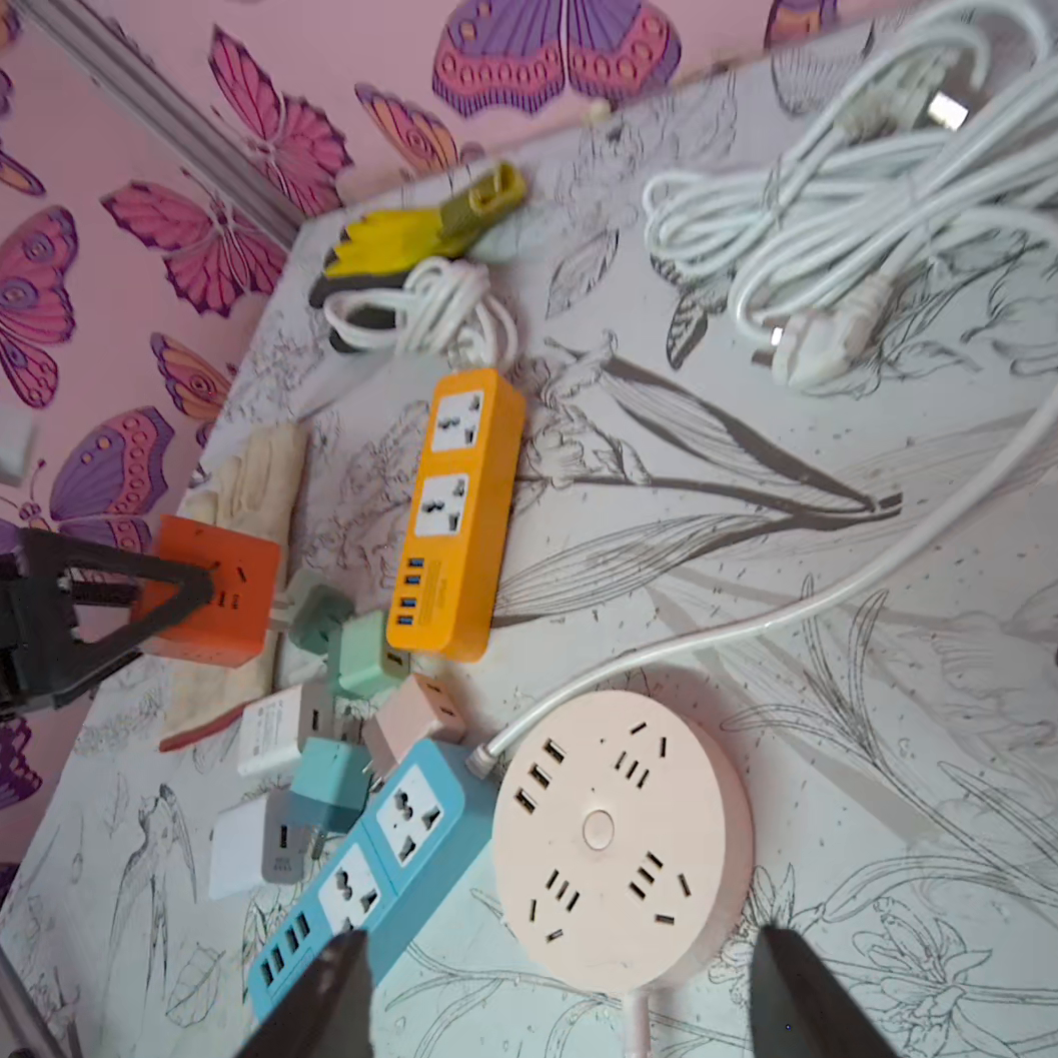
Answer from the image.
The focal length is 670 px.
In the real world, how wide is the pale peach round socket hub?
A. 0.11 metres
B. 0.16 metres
A
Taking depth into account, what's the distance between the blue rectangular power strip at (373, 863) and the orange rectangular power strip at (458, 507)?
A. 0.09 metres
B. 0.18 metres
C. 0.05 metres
B
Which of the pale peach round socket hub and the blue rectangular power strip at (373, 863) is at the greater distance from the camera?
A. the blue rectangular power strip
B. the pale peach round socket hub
A
